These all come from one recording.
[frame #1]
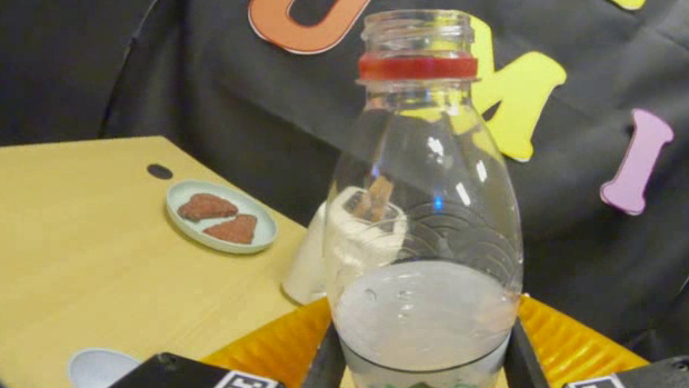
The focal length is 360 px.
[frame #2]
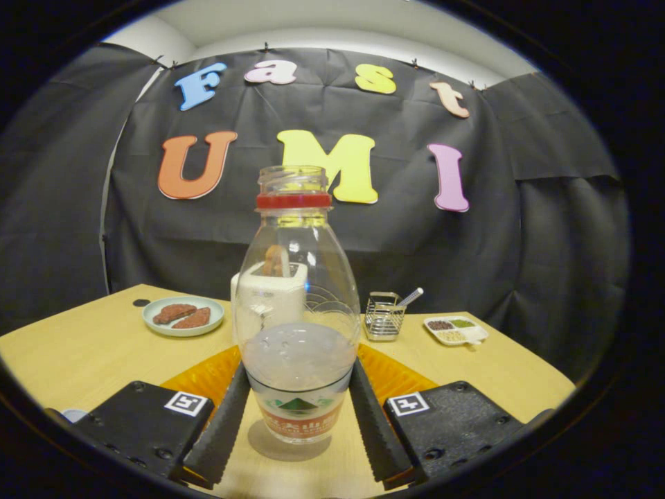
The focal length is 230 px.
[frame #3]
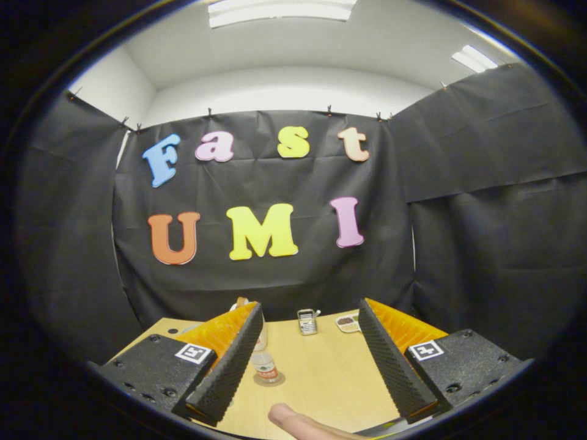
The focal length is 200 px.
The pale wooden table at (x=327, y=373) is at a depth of 424 millimetres.
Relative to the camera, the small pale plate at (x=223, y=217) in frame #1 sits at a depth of 618 millimetres.
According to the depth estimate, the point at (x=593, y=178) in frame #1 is 712 millimetres from the camera.
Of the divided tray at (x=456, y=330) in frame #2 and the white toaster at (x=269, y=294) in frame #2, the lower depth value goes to the white toaster.
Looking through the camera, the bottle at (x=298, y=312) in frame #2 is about 84 millimetres away.
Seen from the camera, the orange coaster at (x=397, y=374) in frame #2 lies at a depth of 94 millimetres.
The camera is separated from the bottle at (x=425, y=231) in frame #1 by 87 millimetres.
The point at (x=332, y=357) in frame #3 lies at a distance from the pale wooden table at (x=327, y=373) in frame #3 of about 89 millimetres.
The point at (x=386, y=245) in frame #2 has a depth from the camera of 703 millimetres.
